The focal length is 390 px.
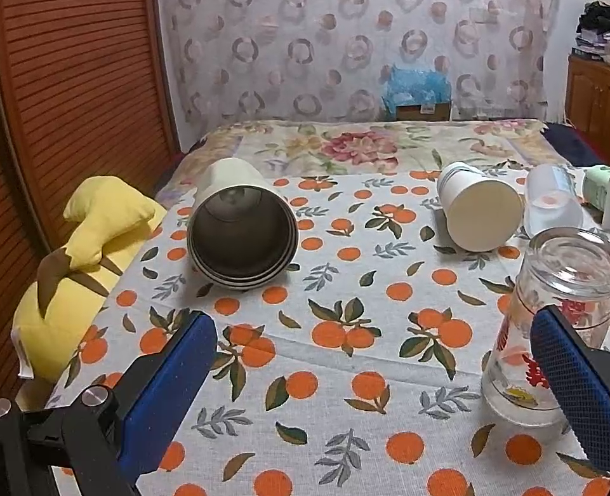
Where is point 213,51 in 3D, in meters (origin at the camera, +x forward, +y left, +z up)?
(2.030, 0.575, 1.114)

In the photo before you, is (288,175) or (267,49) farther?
(267,49)

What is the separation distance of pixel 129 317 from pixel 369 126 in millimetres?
1332

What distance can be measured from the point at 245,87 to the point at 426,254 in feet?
6.838

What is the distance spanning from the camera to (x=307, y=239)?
381mm

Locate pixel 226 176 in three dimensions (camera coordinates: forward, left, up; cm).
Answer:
(32.5, 6.7, 5.9)

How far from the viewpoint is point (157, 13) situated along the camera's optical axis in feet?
3.696

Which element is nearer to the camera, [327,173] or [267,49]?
[327,173]

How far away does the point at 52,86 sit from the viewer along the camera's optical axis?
711 mm

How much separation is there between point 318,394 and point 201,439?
0.262ft

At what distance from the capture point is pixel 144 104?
1153mm

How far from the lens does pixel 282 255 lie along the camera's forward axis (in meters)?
0.332

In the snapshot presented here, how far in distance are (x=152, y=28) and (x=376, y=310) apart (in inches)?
50.22

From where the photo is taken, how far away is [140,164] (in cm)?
114.8

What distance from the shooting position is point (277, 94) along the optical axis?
2.145 m

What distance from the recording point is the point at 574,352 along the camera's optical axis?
3.05 inches

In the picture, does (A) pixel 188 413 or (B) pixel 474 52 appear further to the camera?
(B) pixel 474 52

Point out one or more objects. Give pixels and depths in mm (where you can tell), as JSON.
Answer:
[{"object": "clear plastic bottle", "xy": [550, 202]}, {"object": "white cup", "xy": [480, 206], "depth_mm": 305}, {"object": "clear glass cup", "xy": [570, 276]}, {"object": "cream tumbler", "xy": [242, 221], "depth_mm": 351}, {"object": "yellow plush toy", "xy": [84, 260], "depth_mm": 513}]
